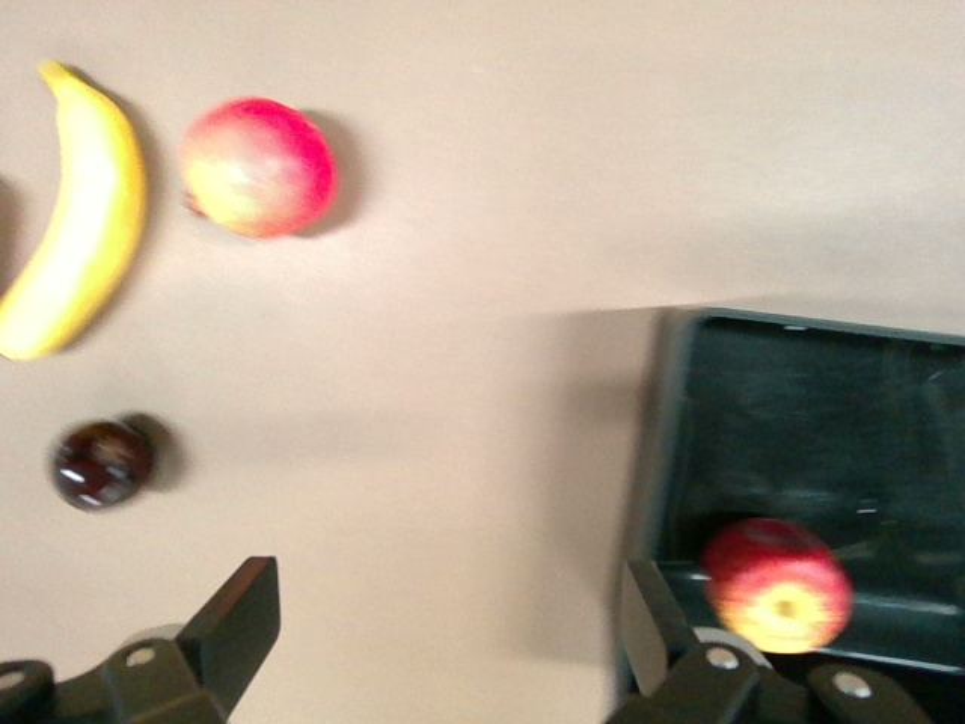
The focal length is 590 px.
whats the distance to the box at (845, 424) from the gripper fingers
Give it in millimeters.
Around 308 millimeters to the box at (845, 424).
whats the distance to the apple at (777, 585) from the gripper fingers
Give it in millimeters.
Around 240 millimeters to the apple at (777, 585).
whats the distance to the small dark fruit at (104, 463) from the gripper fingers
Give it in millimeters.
Around 313 millimeters to the small dark fruit at (104, 463).
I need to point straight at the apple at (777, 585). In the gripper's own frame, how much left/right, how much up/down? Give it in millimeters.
The in-plane displacement from the gripper axis to the apple at (777, 585) amounts to 171 millimeters right and 72 millimeters down.
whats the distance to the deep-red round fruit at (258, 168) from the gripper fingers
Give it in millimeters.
Around 239 millimeters to the deep-red round fruit at (258, 168).
